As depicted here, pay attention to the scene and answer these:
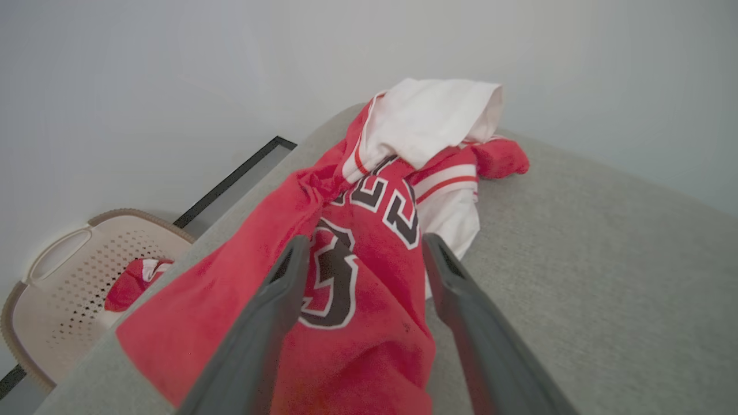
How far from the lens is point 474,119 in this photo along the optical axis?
185 millimetres

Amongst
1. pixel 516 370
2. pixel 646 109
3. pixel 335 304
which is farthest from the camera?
pixel 646 109

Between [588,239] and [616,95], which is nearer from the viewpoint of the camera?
[588,239]

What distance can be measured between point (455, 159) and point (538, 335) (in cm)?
11.8

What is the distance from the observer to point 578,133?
0.36 m

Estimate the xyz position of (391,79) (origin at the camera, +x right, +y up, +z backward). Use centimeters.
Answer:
(3.6, 18.3, -42.9)

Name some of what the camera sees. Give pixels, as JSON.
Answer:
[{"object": "crumpled garment", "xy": [230, 287]}]

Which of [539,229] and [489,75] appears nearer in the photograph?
[539,229]

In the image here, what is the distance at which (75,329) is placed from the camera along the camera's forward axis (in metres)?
0.42

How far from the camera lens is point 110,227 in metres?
0.44

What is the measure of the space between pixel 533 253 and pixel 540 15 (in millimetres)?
264

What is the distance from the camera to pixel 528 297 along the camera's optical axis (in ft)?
0.57

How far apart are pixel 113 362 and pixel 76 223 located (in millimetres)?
352

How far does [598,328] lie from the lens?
16.1 cm

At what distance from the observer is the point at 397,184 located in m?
0.17

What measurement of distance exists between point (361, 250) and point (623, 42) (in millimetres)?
348

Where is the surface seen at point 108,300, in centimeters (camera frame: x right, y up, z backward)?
(-43.8, -17.2, -45.6)

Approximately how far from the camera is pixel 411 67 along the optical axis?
400mm
